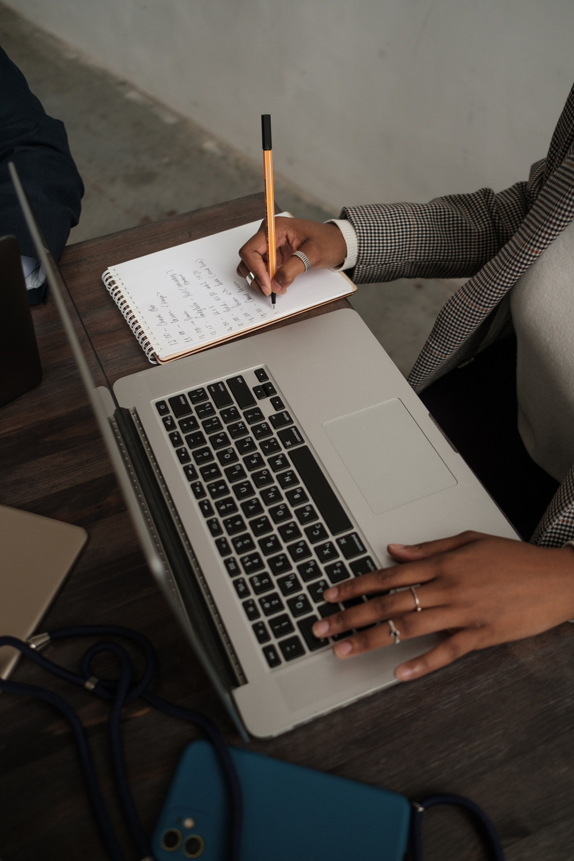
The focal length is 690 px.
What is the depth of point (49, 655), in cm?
47.9
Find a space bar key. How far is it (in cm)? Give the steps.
Location: (320, 490)
Endpoints: (296, 449), (343, 531)
Span in pixels = sqrt((343 - 296)**2 + (531 - 449)**2) = 95 px
Physical span ~ 7.4 cm
Depth = focal length * physical span / span in pixels = 690 * 7.4 / 95 = 53.7 cm
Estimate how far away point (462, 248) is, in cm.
74.9
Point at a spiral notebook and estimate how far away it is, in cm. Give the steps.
Location: (206, 295)
Endpoints: (115, 302), (353, 283)
Span in pixels = sqrt((353 - 115)**2 + (302 - 283)**2) = 239 px
Physical span ~ 22.4 cm
Depth = focal length * physical span / span in pixels = 690 * 22.4 / 239 = 64.7 cm
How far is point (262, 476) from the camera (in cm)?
54.3
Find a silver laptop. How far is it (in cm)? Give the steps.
Location: (275, 497)
Endpoints: (16, 179), (365, 691)
Span in pixels = sqrt((365 - 16)**2 + (691 - 179)**2) = 620 px
Physical span ~ 47.7 cm
Depth = focal length * physical span / span in pixels = 690 * 47.7 / 620 = 53.1 cm
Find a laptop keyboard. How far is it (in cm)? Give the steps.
Location: (266, 507)
Endpoints: (212, 383), (322, 647)
Span in pixels = sqrt((322 - 212)**2 + (647 - 383)**2) = 286 px
Physical span ~ 21.8 cm
Depth = focal length * physical span / span in pixels = 690 * 21.8 / 286 = 52.6 cm
